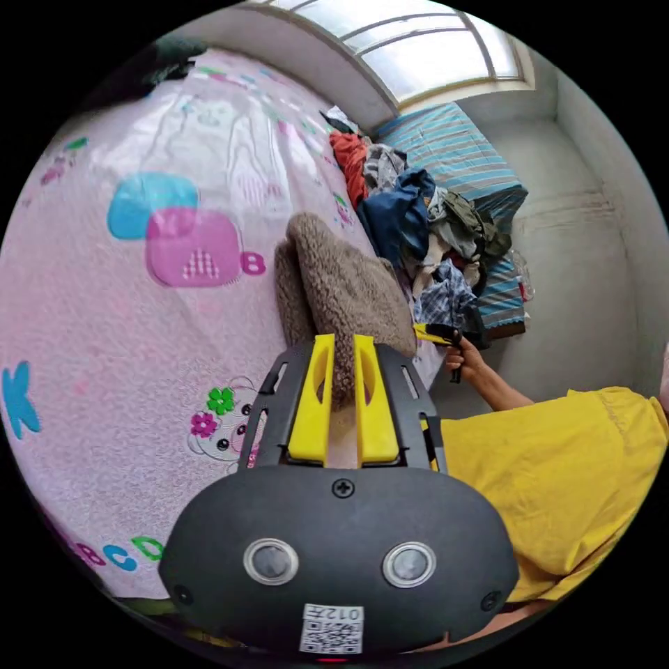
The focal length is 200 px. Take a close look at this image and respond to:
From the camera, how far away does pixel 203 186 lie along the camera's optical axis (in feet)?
0.702

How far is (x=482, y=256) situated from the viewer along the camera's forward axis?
1051 millimetres

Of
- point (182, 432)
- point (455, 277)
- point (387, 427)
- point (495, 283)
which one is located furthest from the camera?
point (495, 283)

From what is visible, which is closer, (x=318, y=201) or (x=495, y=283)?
(x=318, y=201)

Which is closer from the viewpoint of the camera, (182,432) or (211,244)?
(182,432)

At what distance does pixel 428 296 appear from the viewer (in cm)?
88.4

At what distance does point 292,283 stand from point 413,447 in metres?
0.258

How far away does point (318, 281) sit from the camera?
24.5 centimetres

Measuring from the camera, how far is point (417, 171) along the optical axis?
63.7 cm

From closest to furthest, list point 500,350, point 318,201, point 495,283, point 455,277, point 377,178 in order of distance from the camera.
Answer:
point 318,201
point 377,178
point 455,277
point 495,283
point 500,350

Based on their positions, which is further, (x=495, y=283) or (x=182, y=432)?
(x=495, y=283)

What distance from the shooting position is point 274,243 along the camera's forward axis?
1.022ft

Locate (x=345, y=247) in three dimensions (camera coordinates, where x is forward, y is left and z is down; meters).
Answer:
(0.326, -0.016, -0.163)

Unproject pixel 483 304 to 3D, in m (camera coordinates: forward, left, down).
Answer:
(1.284, -1.158, -0.278)

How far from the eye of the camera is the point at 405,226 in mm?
658

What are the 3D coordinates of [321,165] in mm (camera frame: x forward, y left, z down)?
(509, 53, -594)

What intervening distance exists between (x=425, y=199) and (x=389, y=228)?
305 millimetres

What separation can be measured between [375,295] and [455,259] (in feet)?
3.226

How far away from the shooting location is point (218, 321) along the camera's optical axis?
22.3cm

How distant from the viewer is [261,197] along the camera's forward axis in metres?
0.302

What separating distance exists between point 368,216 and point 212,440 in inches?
29.13

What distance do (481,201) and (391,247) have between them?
127.3 cm

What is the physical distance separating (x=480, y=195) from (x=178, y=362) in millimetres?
1916
